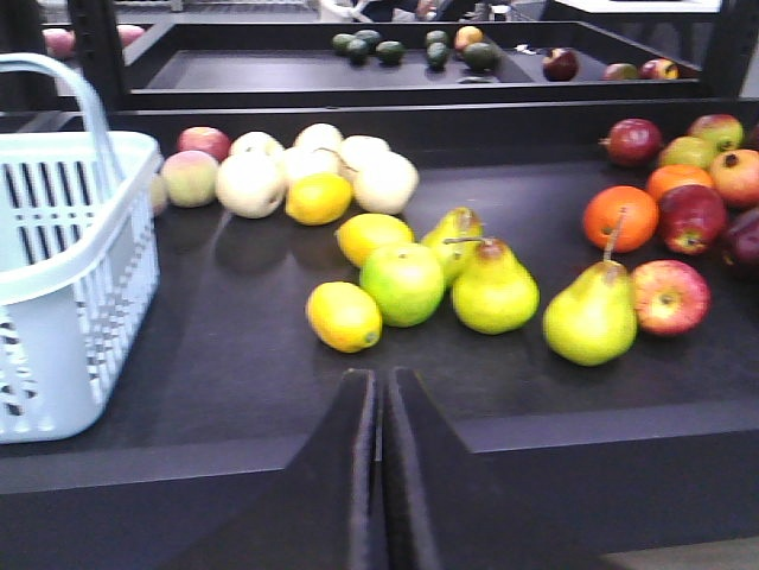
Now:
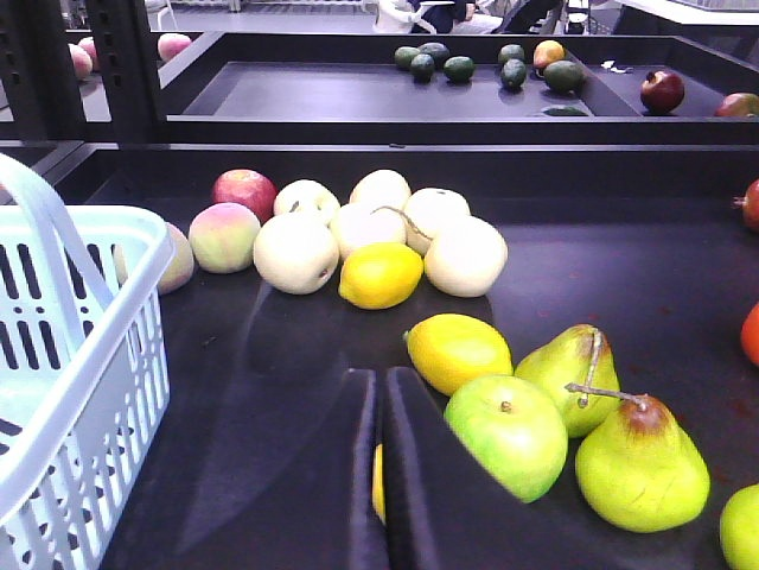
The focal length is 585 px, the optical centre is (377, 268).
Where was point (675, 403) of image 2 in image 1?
[534, 270]
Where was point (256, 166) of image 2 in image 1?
[213, 125]
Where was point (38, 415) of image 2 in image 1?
[91, 226]
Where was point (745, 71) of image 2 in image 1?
[628, 47]
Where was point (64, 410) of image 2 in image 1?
[106, 227]
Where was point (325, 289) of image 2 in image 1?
[275, 214]
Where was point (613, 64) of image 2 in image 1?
[526, 47]
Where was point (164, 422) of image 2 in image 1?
[156, 296]
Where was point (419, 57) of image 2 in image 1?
[354, 42]
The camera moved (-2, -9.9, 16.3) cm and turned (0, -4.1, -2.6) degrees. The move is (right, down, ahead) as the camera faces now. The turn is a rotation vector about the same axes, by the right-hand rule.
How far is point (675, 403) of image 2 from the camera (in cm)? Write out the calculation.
Match in image 1: (534, 270)
Lens distortion: small
Corrected for the turn = (534, 270) rotated by (0, 4.1, 2.6) degrees = (580, 278)
Disparity in y = 278 - 403 = -125 px
Pixels from centre = 278 - 268 = 10 px
Depth = (focal length * move down - pixels from centre * move ahead) / disparity = (585 * (-9.9) - 10 * 16.3) / (-125) = (-5791.5 - 163) / (-125) = -5954.5 / (-125) = 47.6 cm
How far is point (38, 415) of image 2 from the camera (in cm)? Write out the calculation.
Match in image 1: (91, 226)
Lens distortion: small
Corrected for the turn = (91, 226) rotated by (0, 4.1, 2.6) degrees = (143, 216)
Disparity in y = 216 - 415 = -199 px
Pixels from centre = 216 - 268 = -52 px
Depth = (focal length * move down - pixels from centre * move ahead) / disparity = (585 * (-9.9) - (-52) * 16.3) / (-199) = (-5791.5 - (-847.6)) / (-199) = -4943.9 / (-199) = 24.8 cm
